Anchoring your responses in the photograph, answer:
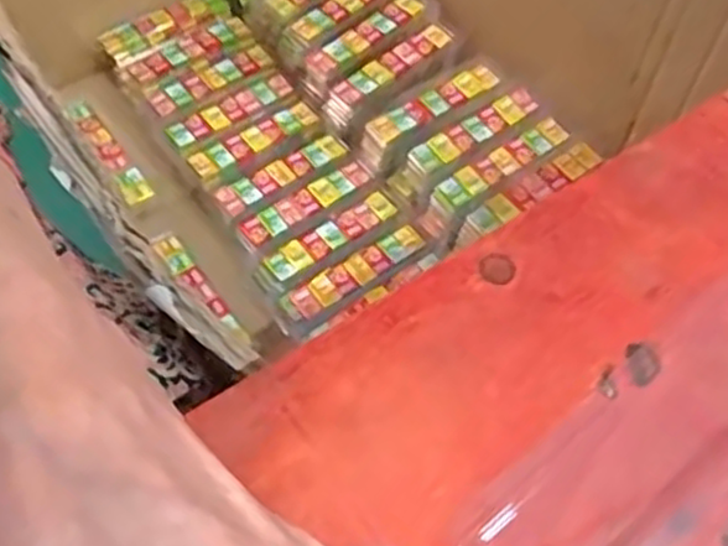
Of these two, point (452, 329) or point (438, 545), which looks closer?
point (438, 545)

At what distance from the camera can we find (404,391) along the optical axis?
0.258 metres

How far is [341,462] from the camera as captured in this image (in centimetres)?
24.5

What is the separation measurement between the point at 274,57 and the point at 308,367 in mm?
570

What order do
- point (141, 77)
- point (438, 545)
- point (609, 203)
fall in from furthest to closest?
point (141, 77) > point (609, 203) > point (438, 545)

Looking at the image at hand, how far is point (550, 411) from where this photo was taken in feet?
0.839

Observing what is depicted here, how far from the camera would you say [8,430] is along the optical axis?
0.517 ft

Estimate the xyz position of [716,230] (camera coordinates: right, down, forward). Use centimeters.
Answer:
(12.5, -1.5, 28.9)

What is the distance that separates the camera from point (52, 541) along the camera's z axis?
152 mm

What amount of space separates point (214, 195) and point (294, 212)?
2.66 inches

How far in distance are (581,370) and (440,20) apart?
55.4 centimetres

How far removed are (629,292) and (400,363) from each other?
0.082 metres

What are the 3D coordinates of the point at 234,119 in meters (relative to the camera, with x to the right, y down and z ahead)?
(-0.114, -0.135, 0.733)

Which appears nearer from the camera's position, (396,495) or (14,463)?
(14,463)

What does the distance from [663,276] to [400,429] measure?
0.105 m

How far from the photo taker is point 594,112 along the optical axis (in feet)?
2.161

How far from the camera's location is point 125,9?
770mm

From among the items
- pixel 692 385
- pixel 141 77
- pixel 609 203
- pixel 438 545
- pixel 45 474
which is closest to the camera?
pixel 45 474

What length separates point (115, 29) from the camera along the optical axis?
2.531 ft

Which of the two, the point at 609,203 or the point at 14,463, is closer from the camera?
the point at 14,463

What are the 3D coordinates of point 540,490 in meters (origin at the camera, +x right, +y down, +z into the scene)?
(0.053, 0.065, 0.243)

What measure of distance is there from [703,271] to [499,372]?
0.082 metres

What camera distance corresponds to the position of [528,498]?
0.790ft
